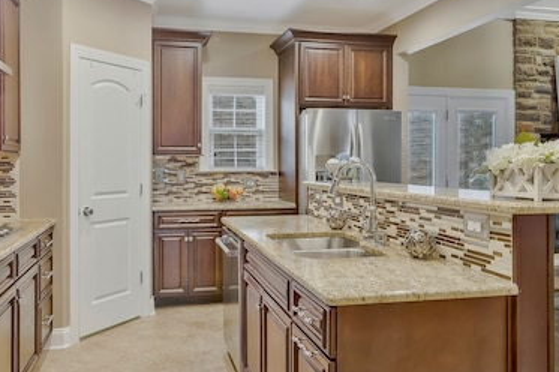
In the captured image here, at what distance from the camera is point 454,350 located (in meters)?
1.72

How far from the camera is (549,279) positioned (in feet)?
6.00

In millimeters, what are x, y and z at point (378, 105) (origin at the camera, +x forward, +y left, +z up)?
(4943, -978, 817)

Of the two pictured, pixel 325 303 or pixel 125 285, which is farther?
pixel 125 285

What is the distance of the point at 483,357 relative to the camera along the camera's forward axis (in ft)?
5.77

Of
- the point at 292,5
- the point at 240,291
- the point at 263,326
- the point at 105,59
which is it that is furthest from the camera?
the point at 292,5

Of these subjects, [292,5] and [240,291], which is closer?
[240,291]

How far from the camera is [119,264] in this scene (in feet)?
12.3

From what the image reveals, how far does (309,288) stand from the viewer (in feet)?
5.67

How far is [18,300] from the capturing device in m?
2.48

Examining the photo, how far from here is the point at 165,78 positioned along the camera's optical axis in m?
4.35

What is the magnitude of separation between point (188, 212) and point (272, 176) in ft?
4.07

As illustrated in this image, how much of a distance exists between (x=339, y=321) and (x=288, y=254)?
2.06 ft

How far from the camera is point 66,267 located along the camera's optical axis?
11.0 ft

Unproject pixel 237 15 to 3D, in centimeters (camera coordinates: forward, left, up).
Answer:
(468, 43, 169)

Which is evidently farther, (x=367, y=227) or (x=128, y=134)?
(x=128, y=134)

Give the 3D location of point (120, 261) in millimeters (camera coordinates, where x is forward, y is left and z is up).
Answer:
(3769, 1278, -602)

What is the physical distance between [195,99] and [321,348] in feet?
10.7

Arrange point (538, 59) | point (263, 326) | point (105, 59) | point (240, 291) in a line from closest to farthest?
point (263, 326)
point (240, 291)
point (105, 59)
point (538, 59)

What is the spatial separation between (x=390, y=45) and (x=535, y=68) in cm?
238

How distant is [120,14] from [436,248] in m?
2.98

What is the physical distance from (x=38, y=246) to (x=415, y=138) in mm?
4385

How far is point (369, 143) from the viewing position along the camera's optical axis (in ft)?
15.3
